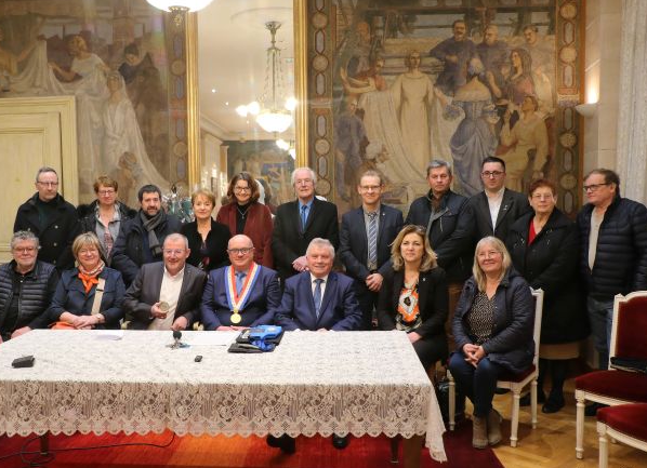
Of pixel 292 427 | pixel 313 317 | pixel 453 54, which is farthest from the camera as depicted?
pixel 453 54

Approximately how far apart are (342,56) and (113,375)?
4606mm

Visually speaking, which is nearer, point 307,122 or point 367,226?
point 367,226

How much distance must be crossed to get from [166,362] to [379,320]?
5.91 feet

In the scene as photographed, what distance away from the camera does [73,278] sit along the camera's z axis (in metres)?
4.78

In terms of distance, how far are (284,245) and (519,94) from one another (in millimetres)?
3122

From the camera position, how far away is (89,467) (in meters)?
3.85

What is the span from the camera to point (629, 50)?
5.65 meters

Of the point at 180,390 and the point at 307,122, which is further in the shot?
the point at 307,122

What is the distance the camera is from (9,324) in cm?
485

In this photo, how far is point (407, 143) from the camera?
6.71 metres

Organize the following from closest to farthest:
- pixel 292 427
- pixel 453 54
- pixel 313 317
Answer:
1. pixel 292 427
2. pixel 313 317
3. pixel 453 54

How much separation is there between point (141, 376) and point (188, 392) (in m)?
0.26

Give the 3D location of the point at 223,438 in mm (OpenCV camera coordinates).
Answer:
(-672, 1373, 4325)

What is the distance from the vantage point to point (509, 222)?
5.20 meters

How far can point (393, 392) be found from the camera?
9.46 feet

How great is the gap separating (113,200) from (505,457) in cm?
362

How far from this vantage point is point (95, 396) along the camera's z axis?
2962 millimetres

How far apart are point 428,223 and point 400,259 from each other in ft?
2.26

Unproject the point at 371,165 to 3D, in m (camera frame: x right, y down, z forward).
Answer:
(0.50, -0.71, 6.75)

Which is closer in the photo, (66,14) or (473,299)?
(473,299)

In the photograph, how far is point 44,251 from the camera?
5.49 metres

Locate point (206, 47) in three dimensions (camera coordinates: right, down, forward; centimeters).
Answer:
(-124, -198, 686)
